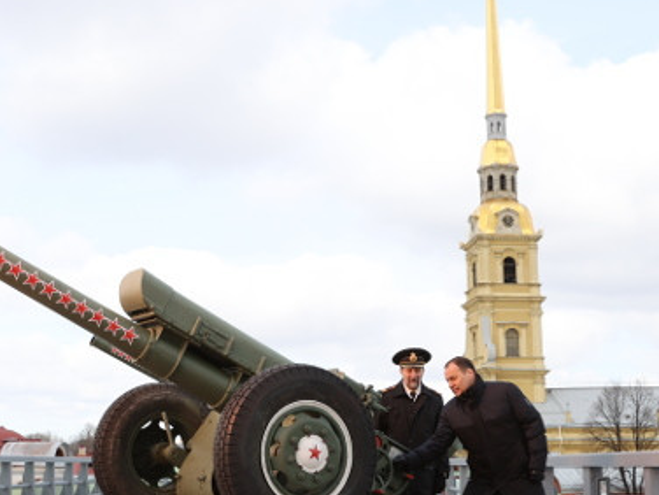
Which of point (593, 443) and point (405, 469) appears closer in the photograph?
point (405, 469)

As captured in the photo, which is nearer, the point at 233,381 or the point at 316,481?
the point at 316,481

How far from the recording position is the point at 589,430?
255ft

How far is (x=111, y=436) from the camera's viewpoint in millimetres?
7564

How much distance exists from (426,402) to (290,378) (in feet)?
4.91

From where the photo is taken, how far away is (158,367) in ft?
22.1

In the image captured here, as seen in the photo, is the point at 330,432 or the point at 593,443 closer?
the point at 330,432

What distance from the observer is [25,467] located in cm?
1580

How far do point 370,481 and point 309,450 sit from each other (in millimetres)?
478

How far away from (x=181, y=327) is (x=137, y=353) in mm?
372

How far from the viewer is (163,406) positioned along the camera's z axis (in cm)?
766

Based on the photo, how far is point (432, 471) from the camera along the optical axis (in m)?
6.80

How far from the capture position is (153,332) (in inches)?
264

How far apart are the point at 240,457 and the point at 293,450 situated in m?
0.34

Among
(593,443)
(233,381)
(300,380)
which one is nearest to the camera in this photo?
(300,380)

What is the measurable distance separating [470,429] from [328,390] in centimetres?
93

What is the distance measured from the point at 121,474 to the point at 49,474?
9874 mm

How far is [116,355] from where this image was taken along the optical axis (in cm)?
706

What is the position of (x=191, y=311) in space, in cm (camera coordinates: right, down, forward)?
(-90, 42, 670)

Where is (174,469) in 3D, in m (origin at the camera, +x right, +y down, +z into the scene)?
(-1.19, 1.71, 7.84)

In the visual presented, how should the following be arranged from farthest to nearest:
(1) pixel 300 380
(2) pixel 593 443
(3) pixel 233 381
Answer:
(2) pixel 593 443 → (3) pixel 233 381 → (1) pixel 300 380

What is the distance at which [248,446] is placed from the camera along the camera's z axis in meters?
5.55

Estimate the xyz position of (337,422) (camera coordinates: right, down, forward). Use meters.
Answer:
(0.04, 1.00, 5.91)
